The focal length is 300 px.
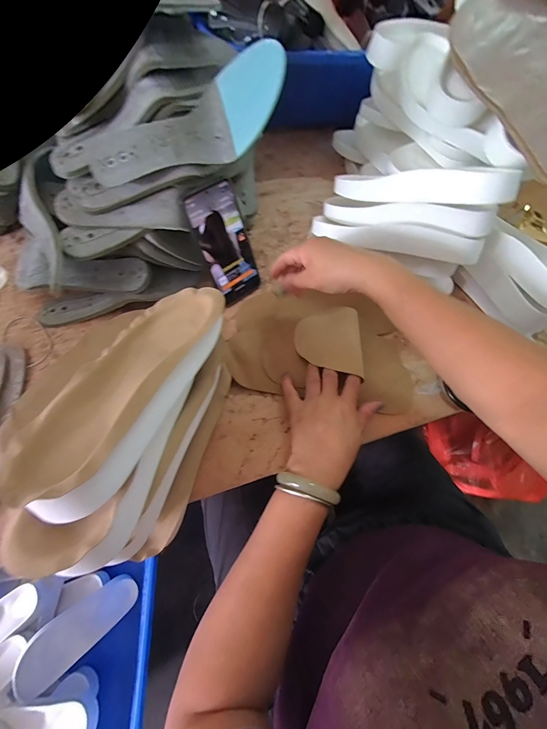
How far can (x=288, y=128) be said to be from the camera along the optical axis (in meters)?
0.700

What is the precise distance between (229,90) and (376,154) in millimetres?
319

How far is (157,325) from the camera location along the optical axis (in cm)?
31.9

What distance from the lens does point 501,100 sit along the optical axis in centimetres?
34.6

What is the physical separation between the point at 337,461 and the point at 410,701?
0.181 m

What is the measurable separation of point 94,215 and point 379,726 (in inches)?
21.03

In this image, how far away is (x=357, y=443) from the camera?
1.126ft

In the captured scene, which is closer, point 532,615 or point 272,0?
point 532,615

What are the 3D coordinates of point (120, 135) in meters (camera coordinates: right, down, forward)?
(-0.181, -0.270, 0.357)

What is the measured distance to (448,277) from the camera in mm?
468

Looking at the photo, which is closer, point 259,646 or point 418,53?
point 259,646

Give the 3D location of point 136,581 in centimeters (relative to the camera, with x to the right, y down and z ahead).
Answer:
(-32.9, 51.9, 72.4)

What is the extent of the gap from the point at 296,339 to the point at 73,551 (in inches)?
13.02

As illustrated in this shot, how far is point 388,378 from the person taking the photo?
16.73 inches

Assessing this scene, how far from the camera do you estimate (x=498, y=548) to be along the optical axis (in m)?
0.443

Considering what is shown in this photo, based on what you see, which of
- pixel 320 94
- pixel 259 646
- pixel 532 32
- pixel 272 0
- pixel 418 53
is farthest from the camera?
pixel 320 94

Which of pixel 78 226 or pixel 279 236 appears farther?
pixel 279 236

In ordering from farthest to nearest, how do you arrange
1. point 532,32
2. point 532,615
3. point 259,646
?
point 532,32 > point 259,646 > point 532,615

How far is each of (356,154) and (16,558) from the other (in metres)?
0.736

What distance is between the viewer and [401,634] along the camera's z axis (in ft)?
0.635

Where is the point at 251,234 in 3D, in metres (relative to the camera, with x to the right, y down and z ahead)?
(-0.040, -0.240, 0.558)

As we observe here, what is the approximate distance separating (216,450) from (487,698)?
297mm

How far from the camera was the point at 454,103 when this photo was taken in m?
0.377
